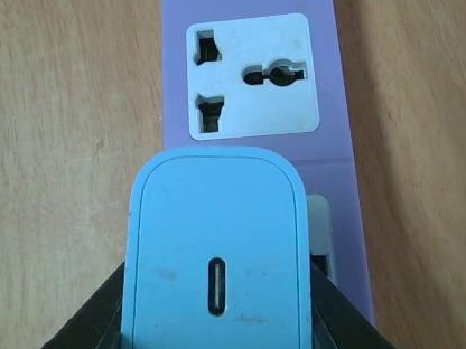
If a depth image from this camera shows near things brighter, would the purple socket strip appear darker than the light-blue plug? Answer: yes
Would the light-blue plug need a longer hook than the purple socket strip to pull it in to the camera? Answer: no
